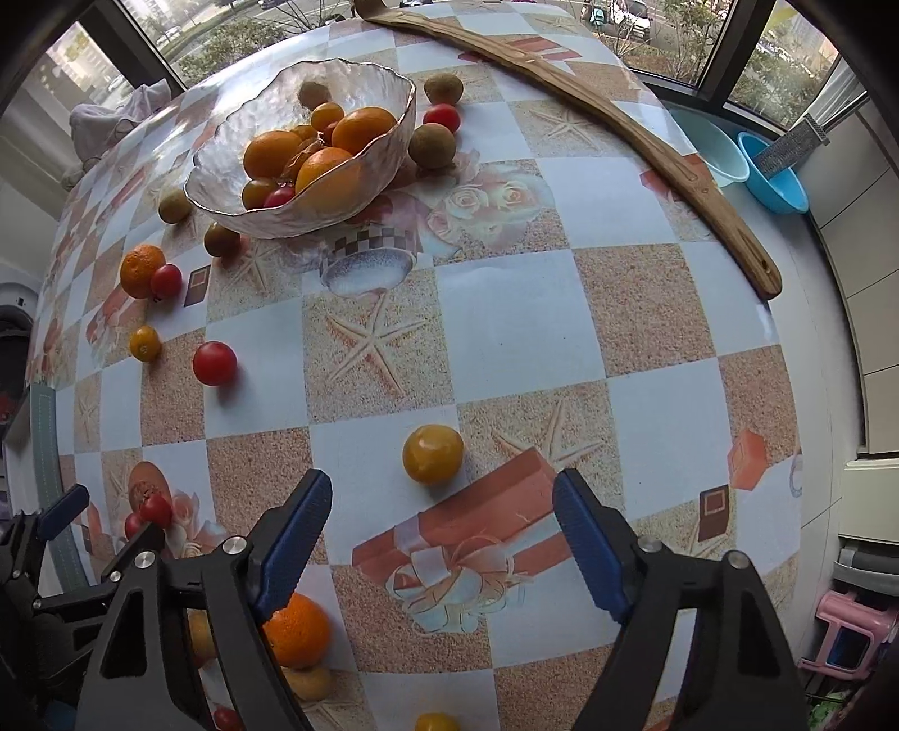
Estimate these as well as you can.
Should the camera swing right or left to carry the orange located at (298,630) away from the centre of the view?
right
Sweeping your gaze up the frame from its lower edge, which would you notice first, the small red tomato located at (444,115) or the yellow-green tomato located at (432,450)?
the yellow-green tomato
